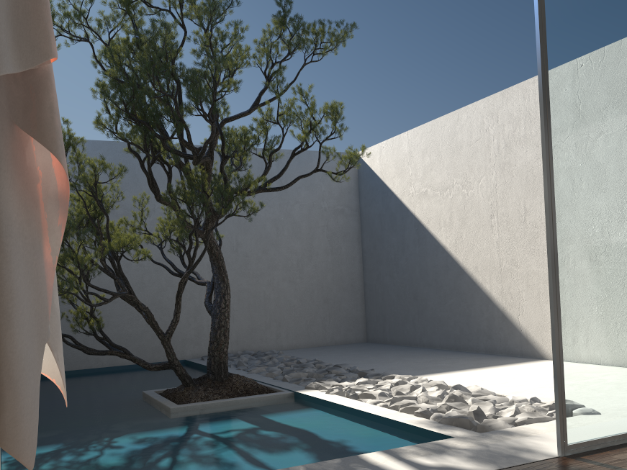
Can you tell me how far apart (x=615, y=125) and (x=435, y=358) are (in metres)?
4.02

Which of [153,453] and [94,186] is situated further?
[94,186]

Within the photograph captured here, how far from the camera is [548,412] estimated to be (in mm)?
3715

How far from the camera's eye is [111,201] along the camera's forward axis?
5385 mm

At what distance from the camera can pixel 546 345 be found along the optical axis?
245 inches

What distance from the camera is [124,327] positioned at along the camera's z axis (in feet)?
25.2

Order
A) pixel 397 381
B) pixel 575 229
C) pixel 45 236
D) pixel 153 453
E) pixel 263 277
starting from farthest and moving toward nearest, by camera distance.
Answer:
pixel 263 277 → pixel 397 381 → pixel 153 453 → pixel 575 229 → pixel 45 236

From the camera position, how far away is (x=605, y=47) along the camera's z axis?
316 centimetres

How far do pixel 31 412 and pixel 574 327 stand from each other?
250 cm

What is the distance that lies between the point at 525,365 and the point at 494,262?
1.34 metres

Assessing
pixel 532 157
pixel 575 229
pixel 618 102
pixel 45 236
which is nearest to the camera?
pixel 45 236

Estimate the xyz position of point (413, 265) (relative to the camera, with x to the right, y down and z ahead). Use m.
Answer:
(1.27, 0.39, 8.16)

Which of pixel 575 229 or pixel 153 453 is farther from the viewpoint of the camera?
pixel 153 453

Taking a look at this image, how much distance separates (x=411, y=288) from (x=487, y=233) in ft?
5.07

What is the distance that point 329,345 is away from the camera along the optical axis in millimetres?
8892

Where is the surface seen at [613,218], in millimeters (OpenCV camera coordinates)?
(1423, -75, 3091)

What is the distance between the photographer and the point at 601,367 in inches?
117

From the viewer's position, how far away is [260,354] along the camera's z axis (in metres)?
7.82

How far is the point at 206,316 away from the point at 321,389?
3.47 m

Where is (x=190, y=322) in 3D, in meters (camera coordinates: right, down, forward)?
(-1.58, 1.11, 8.04)

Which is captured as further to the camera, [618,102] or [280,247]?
[280,247]

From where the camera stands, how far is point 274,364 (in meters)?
6.77

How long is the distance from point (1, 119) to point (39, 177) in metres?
0.16
